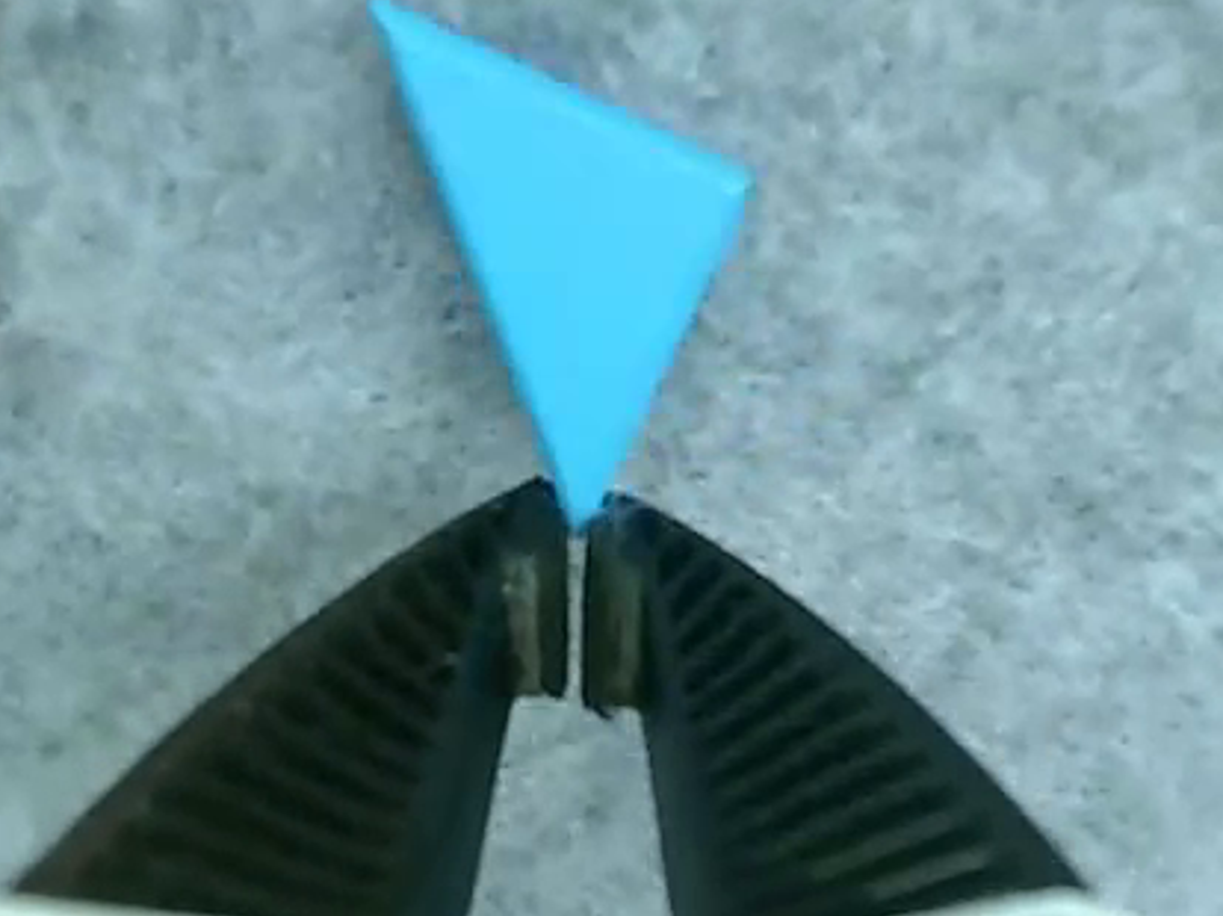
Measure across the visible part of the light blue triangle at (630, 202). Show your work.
Physical size ≈ 2.3 cm
Opposite edges: (471, 266), (729, 164)
Size in the image = √((729 - 471)² + (266 - 164)²) = 277 px
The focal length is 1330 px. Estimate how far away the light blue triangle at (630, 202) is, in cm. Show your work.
Distance = focal length · physical size / size in the image = 1330 · 2.3 / 277 = 11.0 cm
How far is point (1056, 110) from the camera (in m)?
0.12
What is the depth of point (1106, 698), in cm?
14.1
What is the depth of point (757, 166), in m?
0.12
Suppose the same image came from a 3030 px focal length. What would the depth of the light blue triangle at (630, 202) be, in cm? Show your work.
Distance = focal length · physical size / size in the image = 3030 · 2.3 / 277 = 25.2 cm
